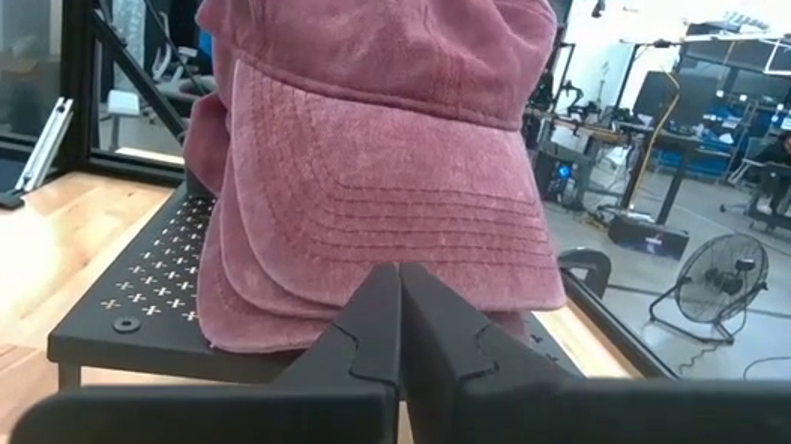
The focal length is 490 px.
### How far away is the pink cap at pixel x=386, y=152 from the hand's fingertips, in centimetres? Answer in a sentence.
The distance from the fingertips to the pink cap at pixel x=386, y=152 is 8.5 cm.

